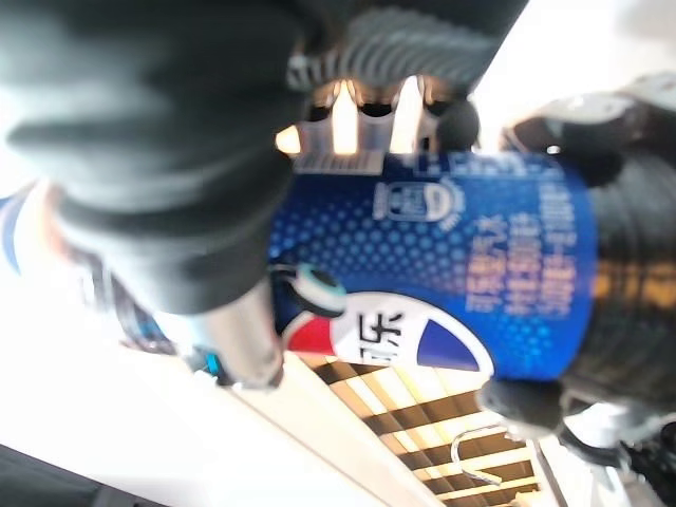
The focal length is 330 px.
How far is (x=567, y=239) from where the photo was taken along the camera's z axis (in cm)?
7.7

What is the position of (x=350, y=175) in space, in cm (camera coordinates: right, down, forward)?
(0.8, -2.6, 9.1)

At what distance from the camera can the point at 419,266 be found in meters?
0.083

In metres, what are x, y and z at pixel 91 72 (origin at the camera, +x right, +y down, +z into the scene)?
(-0.027, -0.024, 0.039)

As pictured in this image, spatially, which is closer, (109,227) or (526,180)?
(109,227)

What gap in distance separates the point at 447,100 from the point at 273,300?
0.254 ft

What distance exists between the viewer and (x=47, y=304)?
0.102m

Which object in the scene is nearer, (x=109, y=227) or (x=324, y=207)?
(x=109, y=227)

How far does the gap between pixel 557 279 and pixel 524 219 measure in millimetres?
16

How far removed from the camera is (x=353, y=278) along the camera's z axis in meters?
0.087

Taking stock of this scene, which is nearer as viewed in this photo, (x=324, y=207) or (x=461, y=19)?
(x=461, y=19)

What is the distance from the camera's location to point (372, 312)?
3.48 inches

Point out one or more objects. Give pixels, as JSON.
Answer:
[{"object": "label", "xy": [454, 264]}]

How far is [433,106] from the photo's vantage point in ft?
0.329

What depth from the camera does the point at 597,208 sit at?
7.8 cm

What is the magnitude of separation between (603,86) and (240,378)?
0.947 ft

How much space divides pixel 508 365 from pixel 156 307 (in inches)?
3.43

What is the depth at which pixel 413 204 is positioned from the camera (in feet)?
0.281
